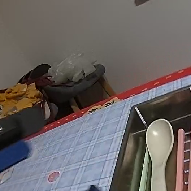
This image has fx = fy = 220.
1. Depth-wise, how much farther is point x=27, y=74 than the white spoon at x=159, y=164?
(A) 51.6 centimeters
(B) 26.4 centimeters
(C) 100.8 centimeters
(C) 100.8 centimeters
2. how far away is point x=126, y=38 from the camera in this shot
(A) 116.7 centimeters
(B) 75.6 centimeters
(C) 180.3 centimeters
(A) 116.7 centimeters
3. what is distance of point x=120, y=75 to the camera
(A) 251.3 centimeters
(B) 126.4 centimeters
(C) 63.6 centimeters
(B) 126.4 centimeters
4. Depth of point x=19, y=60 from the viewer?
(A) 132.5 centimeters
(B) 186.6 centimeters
(A) 132.5 centimeters
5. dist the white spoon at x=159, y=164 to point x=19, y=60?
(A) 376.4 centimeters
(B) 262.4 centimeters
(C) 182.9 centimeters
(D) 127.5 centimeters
(D) 127.5 centimeters
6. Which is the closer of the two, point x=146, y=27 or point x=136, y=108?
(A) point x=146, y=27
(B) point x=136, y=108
(B) point x=136, y=108
